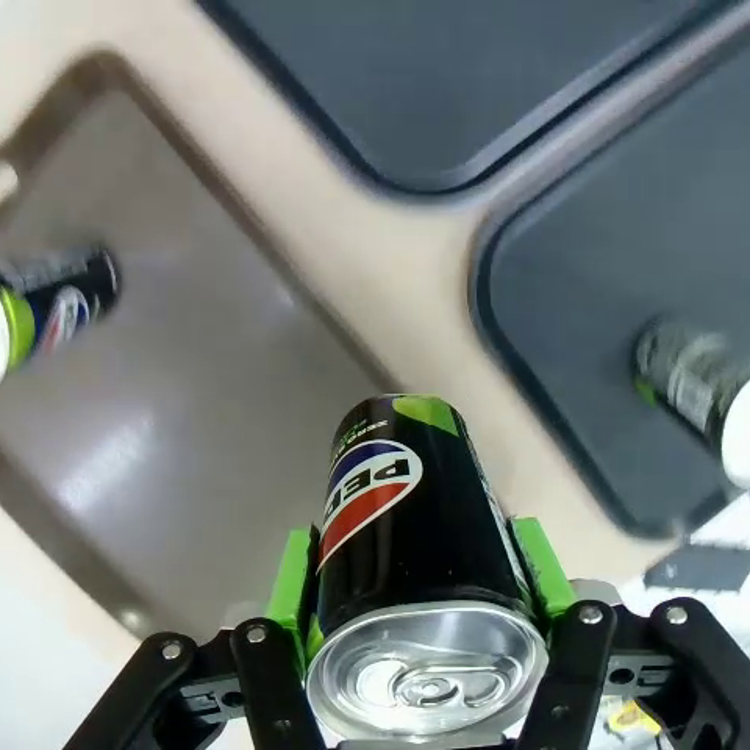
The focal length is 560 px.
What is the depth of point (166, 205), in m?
0.288
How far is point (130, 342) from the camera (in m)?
0.317
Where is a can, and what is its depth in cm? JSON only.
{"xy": [433, 649], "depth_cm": 9.9}
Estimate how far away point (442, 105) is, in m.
0.273
